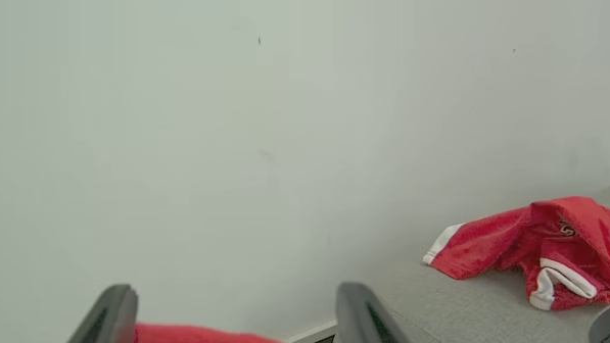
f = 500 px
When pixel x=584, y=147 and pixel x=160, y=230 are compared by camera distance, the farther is pixel x=584, y=147.
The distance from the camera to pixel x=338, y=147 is eighty-four centimetres.
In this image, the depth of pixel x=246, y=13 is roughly sixty-eight centimetres.
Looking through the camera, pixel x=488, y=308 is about fifty-eight centimetres away.
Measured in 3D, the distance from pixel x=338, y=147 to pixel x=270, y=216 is sixteen centimetres.
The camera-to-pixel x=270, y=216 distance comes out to eighty centimetres.
